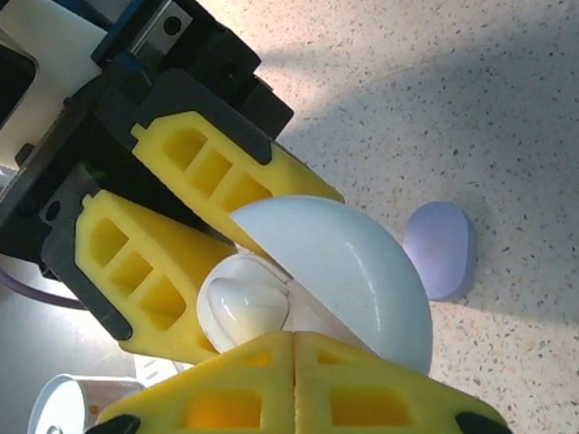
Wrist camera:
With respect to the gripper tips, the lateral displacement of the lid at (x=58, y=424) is 18.0cm to the left.
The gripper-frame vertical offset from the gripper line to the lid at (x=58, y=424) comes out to 27.8cm down.
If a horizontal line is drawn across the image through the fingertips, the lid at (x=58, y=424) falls below it.
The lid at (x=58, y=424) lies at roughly 39.1cm from the camera.
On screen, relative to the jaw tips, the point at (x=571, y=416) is lower.
